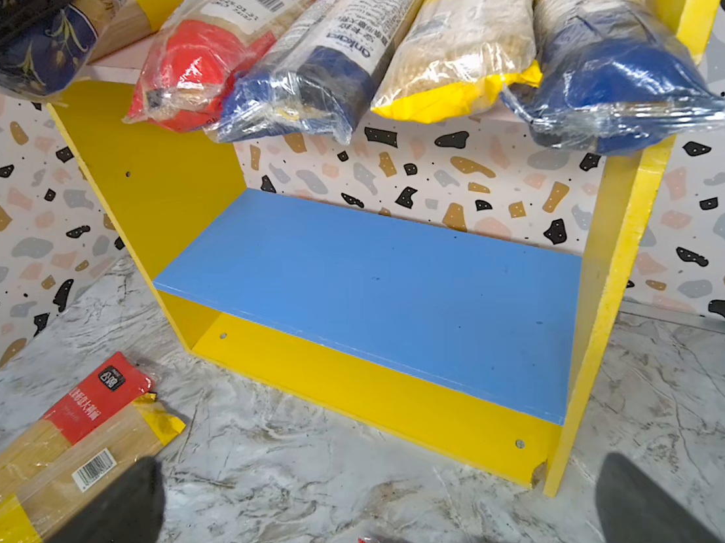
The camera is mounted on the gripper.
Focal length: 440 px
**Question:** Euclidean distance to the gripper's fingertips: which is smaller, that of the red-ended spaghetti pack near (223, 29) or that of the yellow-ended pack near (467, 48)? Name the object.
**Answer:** The yellow-ended pack.

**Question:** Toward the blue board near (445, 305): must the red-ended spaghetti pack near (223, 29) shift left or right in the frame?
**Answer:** Right.

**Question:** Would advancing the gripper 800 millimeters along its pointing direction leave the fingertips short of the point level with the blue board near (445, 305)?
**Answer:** Nope.

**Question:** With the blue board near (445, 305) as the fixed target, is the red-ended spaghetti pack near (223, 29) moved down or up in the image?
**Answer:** Down.

